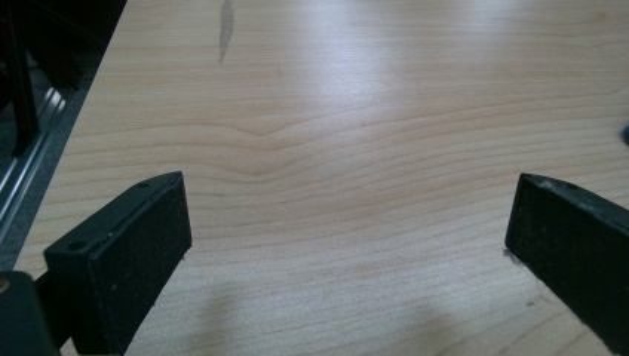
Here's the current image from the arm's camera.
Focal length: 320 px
Question: The surface at 220,140 and the surface at 554,211: distance? I need it in millimetres.
Answer: 134 mm

Question: Going by depth from the camera, is the surface at 17,117 the nearer one relative to the surface at 393,224? Write 1 for yes and 0 for no.
Answer: 0

Question: Checking: how far is the surface at 220,140 from my camera right now? I need it in millimetres.
Answer: 156 mm

Question: If I'm looking through this camera, how far away is the surface at 555,195? I need it in millimetres.
Answer: 65 mm

